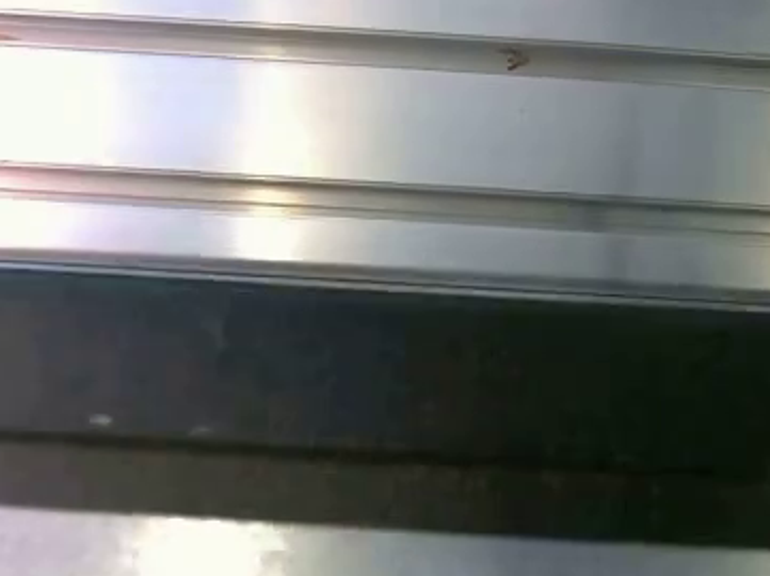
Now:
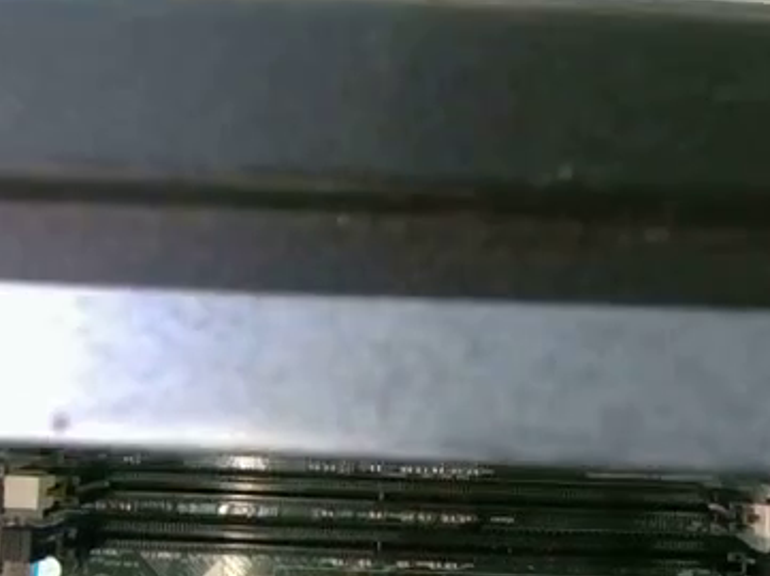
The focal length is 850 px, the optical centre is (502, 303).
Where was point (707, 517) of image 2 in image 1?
out of view
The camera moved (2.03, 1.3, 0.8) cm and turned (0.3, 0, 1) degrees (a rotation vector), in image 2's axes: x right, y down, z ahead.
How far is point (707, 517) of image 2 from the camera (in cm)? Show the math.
Match in image 1: out of view, so can't triangulate
Depth by eye ≈ 17.8 cm
